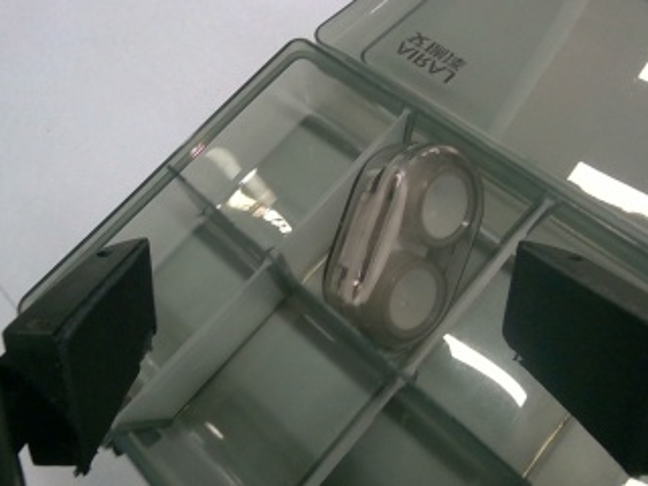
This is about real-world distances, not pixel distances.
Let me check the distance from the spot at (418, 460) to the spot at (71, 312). Just about 12 cm.
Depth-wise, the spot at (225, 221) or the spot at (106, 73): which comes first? Pretty sure it's the spot at (225, 221).
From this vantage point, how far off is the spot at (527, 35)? Around 19 cm.
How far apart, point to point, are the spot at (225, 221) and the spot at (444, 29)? Looks like 13 cm.
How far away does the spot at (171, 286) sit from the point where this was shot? Approximately 17 cm.
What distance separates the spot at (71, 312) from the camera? I'd say 7 cm.
